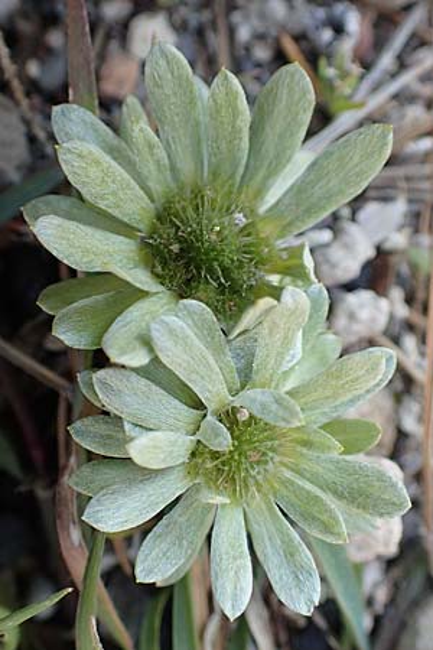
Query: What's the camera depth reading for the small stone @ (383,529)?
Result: 11.2 cm
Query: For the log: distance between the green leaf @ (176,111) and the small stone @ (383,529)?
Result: 3.8 cm
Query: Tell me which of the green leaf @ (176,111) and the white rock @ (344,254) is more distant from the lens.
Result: the white rock
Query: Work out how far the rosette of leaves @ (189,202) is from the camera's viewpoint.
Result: 9.9 cm
